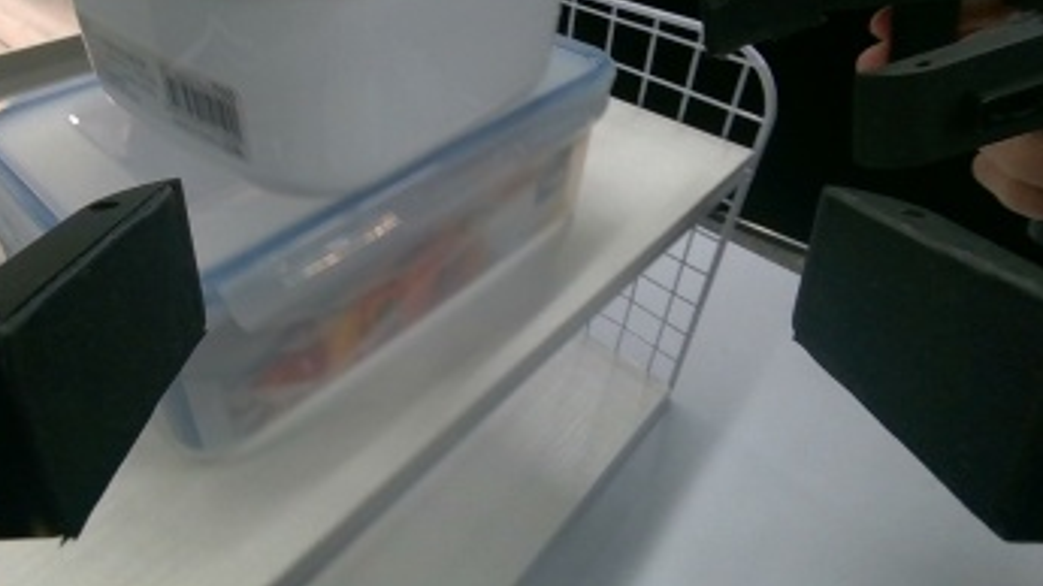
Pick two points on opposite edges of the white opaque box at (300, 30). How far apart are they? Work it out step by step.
Actual size ≈ 13.7 cm
Opposite edges: (83, 30), (554, 30)
Apparent size = 554 - 83 = 471 px
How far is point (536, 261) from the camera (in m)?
0.255
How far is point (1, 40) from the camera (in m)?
2.102
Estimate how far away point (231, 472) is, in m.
0.179
